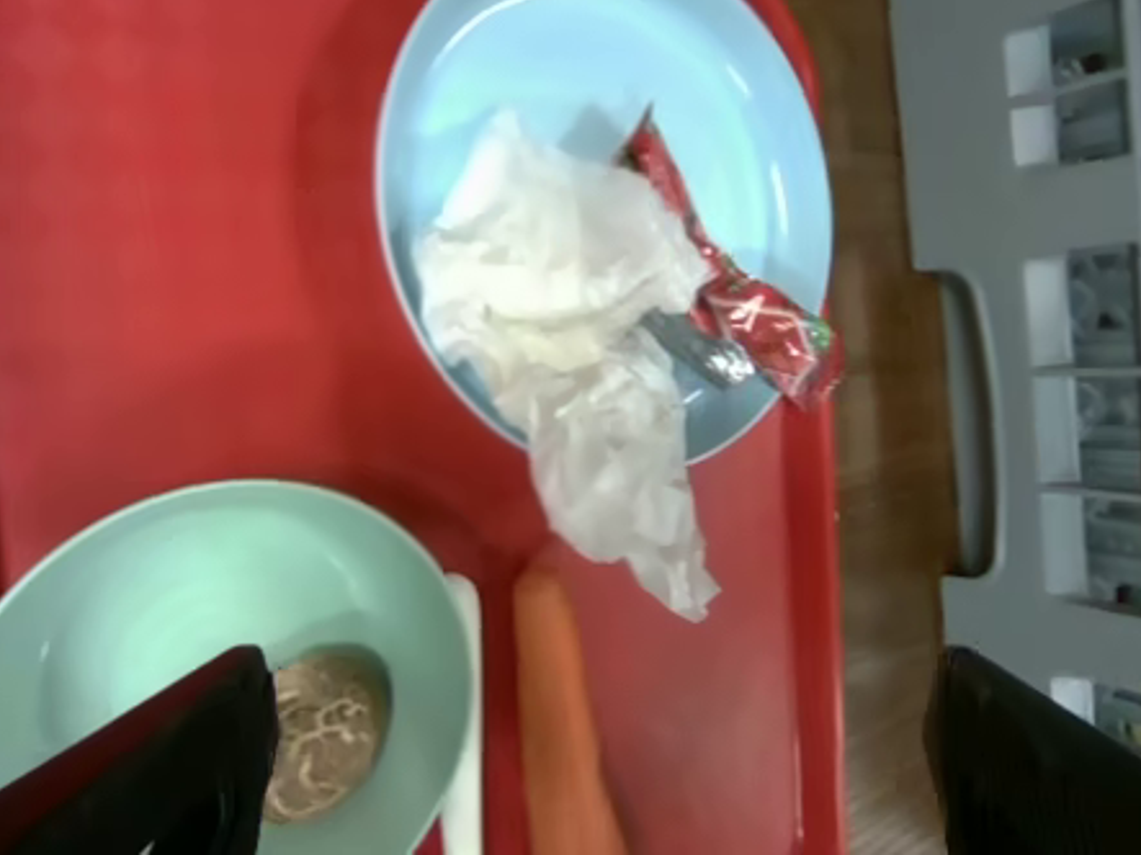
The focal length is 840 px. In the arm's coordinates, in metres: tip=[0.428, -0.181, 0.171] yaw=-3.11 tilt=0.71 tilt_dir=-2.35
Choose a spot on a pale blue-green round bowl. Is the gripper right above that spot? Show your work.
Pale blue-green round bowl: at (261, 562)
Going straight down, the gripper lands at: (312, 521)
Error right in the image ≈ -0.008 m
Error up in the image ≈ -0.015 m
Image right, in the arm's axes = (cos(yaw), sin(yaw)) = (cos(-3.11), sin(-3.11)) = (-1.000, -0.032)
Image up, in the arm's axes = (-sin(yaw), cos(yaw)) = (0.032, -1.000)
Move = error right * image right + error up * image up = -0.008 * (-1.000, -0.032) + (-0.015) * (0.032, -1.000) = (0.008, 0.015) m
Goal = tip + move = (0.428, -0.181) + (0.008, 0.015) = (0.436, -0.166) m
Length of the move = sqrt(0.008^2 + 0.015^2) = 0.017 m
Lined up (within 0.02 m)? 0.017 < 0.02, so yes
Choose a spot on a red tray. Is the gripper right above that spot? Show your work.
Red tray: at (153, 341)
Going straight down, the gripper lands at: (312, 521)
Error right in the image ≈ -0.037 m
Error up in the image ≈ 0.047 m
Image right, in the arm's axes = (cos(yaw), sin(yaw)) = (cos(-3.11), sin(-3.11)) = (-1.000, -0.032)
Image up, in the arm's axes = (-sin(yaw), cos(yaw)) = (0.032, -1.000)
Move = error right * image right + error up * image up = -0.037 * (-1.000, -0.032) + 0.047 * (0.032, -1.000) = (0.039, -0.046) m
Goal = tip + move = (0.428, -0.181) + (0.039, -0.046) = (0.467, -0.227) m
Length of the move = sqrt(0.039^2 + (-0.046)^2) = 0.060 m
Lined up (within 0.02 m)? 0.060 >= 0.02, so no
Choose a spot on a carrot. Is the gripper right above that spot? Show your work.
Carrot: at (570, 817)
Going straight down, the gripper lands at: (312, 521)
Error right in the image ≈ 0.085 m
Error up in the image ≈ -0.105 m
Image right, in the arm's axes = (cos(yaw), sin(yaw)) = (cos(-3.11), sin(-3.11)) = (-1.000, -0.032)
Image up, in the arm's axes = (-sin(yaw), cos(yaw)) = (0.032, -1.000)
Move = error right * image right + error up * image up = 0.085 * (-1.000, -0.032) + (-0.105) * (0.032, -1.000) = (-0.088, 0.102) m
Goal = tip + move = (0.428, -0.181) + (-0.088, 0.102) = (0.340, -0.079) m
Length of the move = sqrt((-0.088)^2 + 0.102^2) = 0.135 m
Lined up (within 0.02 m)? 0.135 >= 0.02, so no
